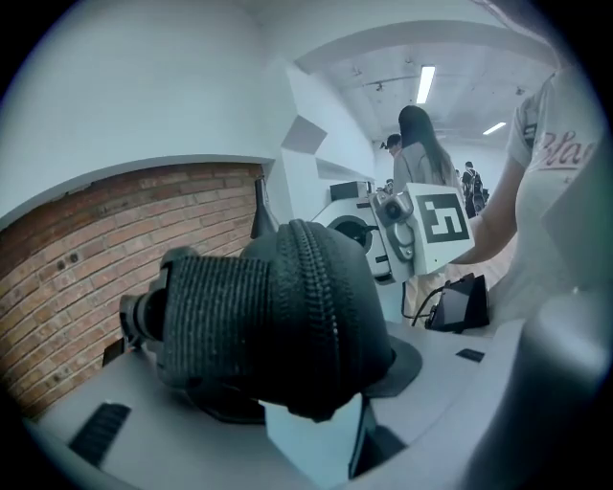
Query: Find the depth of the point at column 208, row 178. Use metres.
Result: ~0.629 m
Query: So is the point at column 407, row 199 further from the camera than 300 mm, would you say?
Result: no
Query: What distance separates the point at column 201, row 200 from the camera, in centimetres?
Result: ~61.6 cm
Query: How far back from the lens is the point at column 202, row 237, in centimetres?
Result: ~63.8 cm
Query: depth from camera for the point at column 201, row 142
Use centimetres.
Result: ~48.0 cm
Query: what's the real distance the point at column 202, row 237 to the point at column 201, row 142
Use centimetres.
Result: ~45.5 cm
